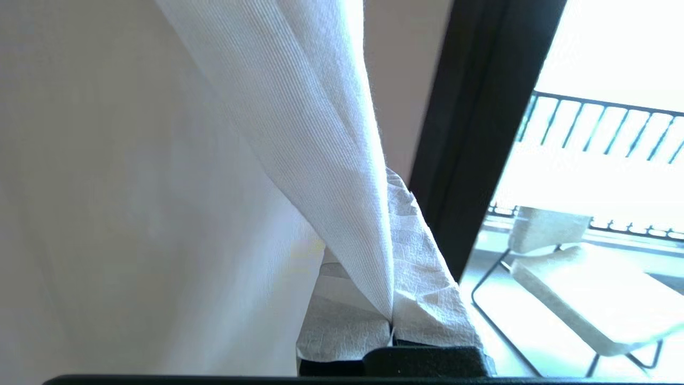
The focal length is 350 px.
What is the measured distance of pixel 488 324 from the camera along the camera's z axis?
5.750ft

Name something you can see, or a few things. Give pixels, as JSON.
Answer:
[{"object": "sheer curtain", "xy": [298, 118]}]

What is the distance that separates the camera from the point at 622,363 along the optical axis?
1605mm

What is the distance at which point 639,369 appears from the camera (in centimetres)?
161.2
